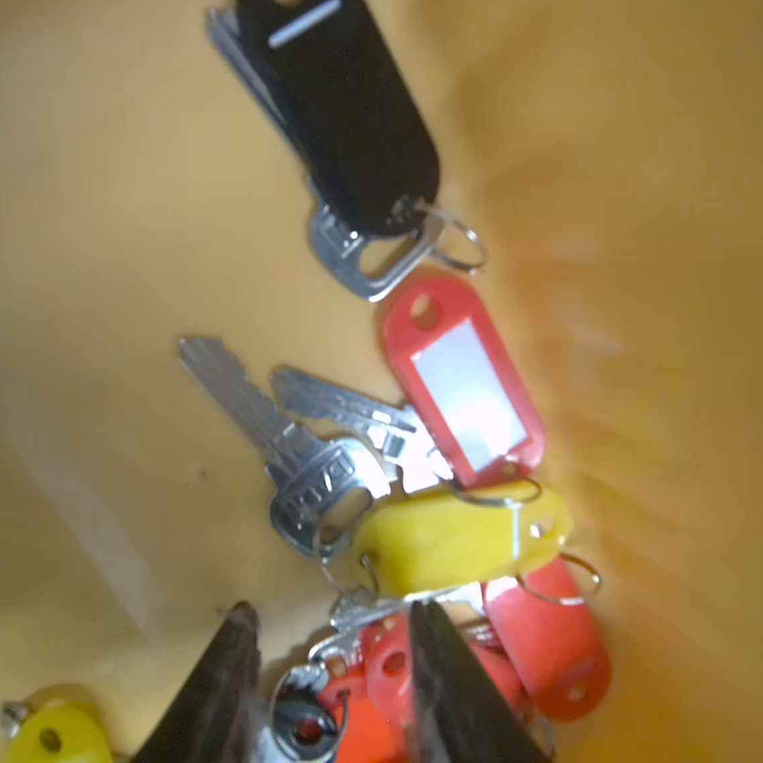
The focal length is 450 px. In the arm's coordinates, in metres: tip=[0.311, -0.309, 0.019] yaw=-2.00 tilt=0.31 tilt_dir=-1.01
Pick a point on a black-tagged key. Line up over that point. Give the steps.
Black-tagged key: at (313, 47)
Going straight down, the gripper lands at: (327, 593)
Error right in the image ≈ -0.002 m
Error up in the image ≈ 0.103 m
Image right, in the arm's axes = (cos(yaw), sin(yaw)) = (cos(-2.00), sin(-2.00)) = (-0.416, -0.909)
Image up, in the arm's axes = (-sin(yaw), cos(yaw)) = (0.909, -0.416)
Move = error right · image right + error up · image up = -0.002 · (-0.416, -0.909) + 0.103 · (0.909, -0.416) = (0.094, -0.041) m
Target = tip + move = (0.311, -0.309) + (0.094, -0.041) = (0.405, -0.350) m
Length of the move = √(0.094² + (-0.041)²) = 0.103 m
Lined up before moving (within 0.02 m)? 0.103 ≥ 0.02, so no
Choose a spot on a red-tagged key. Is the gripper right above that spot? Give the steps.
Red-tagged key: at (446, 355)
Going straight down, the gripper lands at: (327, 593)
Error right in the image ≈ 0.024 m
Error up in the image ≈ 0.053 m
Image right, in the arm's axes = (cos(yaw), sin(yaw)) = (cos(-2.00), sin(-2.00)) = (-0.416, -0.909)
Image up, in the arm's axes = (-sin(yaw), cos(yaw)) = (0.909, -0.416)
Move = error right · image right + error up · image up = 0.024 · (-0.416, -0.909) + 0.053 · (0.909, -0.416) = (0.038, -0.044) m
Target = tip + move = (0.311, -0.309) + (0.038, -0.044) = (0.349, -0.353) m
Length of the move = √(0.038² + (-0.044)²) = 0.058 m
Lined up (within 0.02 m)? 0.058 ≥ 0.02, so no
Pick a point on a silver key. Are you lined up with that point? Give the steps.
Silver key: at (318, 469)
Going straight down, the gripper lands at: (327, 593)
Error right in the image ≈ -0.002 m
Error up in the image ≈ 0.029 m
Image right, in the arm's axes = (cos(yaw), sin(yaw)) = (cos(-2.00), sin(-2.00)) = (-0.416, -0.909)
Image up, in the arm's axes = (-sin(yaw), cos(yaw)) = (0.909, -0.416)
Move = error right · image right + error up · image up = -0.002 · (-0.416, -0.909) + 0.029 · (0.909, -0.416) = (0.027, -0.010) m
Target = tip + move = (0.311, -0.309) + (0.027, -0.010) = (0.338, -0.319) m
Length of the move = √(0.027² + (-0.010)²) = 0.029 m
Lined up (within 0.02 m)? 0.029 ≥ 0.02, so no
